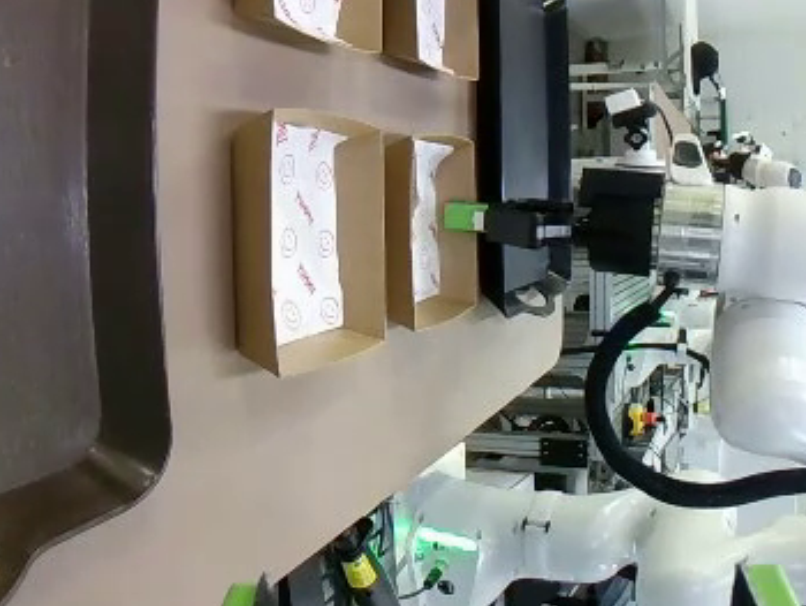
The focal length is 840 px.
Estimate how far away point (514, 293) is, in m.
0.853
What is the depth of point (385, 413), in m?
0.619
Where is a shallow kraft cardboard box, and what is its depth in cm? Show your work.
Location: (358, 155)
Endpoints: (307, 111), (311, 369)
Size in the image = sqrt((311 - 307)**2 + (369 - 111)**2) = 258 px
True size ~ 15.6 cm
Distance = focal length * true size / size in the image = 840 * 15.6 / 258 = 50.8 cm
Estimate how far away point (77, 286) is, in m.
0.321
